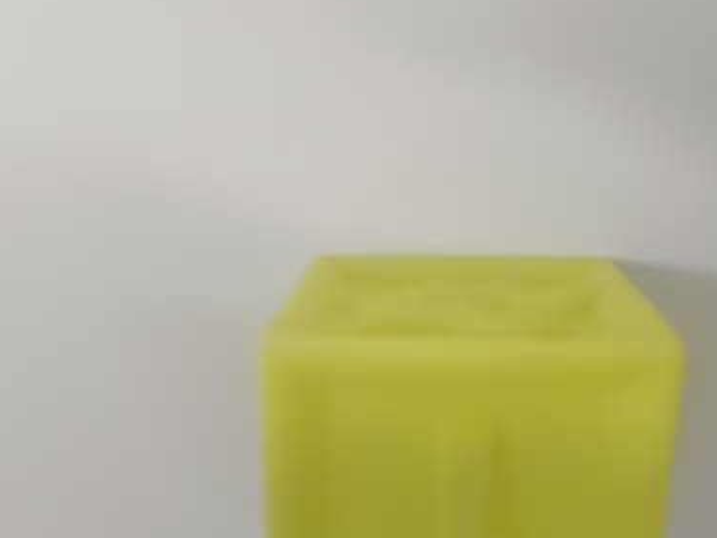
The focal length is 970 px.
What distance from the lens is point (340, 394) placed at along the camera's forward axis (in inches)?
5.02

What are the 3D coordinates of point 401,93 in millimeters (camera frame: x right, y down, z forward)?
(7, -29, 168)

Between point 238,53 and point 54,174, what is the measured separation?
0.126 feet

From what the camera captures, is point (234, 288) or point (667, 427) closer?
point (667, 427)

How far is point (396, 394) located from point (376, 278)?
3.6cm

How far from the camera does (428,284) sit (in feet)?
0.515

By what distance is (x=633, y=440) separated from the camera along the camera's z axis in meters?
0.127

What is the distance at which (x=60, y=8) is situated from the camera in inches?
6.63

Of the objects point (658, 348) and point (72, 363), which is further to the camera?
point (72, 363)

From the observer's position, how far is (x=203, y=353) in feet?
0.587

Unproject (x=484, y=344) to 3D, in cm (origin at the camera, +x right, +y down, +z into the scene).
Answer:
(1.7, 1.0, 13.0)

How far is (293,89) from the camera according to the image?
0.169m

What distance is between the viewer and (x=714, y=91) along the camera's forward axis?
16.4cm

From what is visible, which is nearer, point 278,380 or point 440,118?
point 278,380

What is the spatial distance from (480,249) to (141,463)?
0.075 meters

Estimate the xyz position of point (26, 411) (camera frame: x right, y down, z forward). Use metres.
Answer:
(-0.061, 0.027, 0.183)

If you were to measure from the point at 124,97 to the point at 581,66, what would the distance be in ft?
0.253

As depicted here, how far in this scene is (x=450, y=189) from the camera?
170 millimetres

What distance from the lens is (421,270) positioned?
164 millimetres

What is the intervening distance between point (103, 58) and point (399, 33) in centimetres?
5.0
